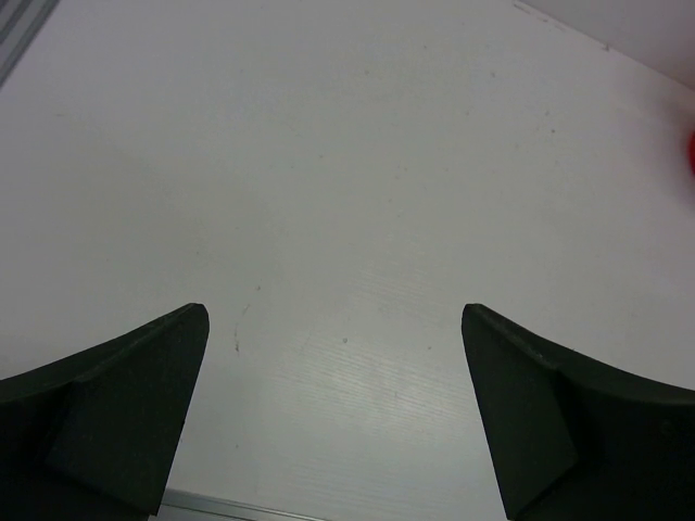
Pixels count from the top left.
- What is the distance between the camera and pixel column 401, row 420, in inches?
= 15.0
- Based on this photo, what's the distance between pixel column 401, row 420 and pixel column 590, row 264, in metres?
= 0.299
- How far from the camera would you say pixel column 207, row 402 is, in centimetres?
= 34.0
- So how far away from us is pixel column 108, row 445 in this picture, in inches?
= 3.5
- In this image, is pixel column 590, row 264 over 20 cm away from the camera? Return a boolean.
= True
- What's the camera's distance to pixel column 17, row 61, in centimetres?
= 37.5
